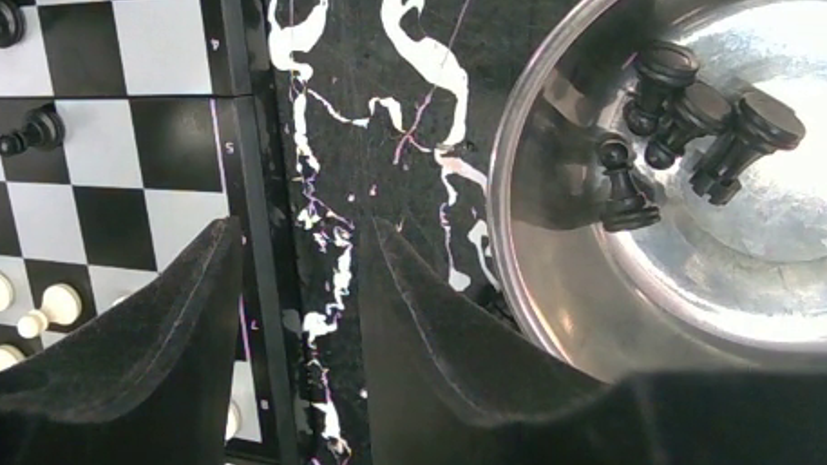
If the frame stays fixed, which way must the picture move to put the black pawn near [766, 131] in the centre, right or left? -> left
If I crop the image to keep only what lies right of the gripper, will the black pawn still be in the crop? -> yes
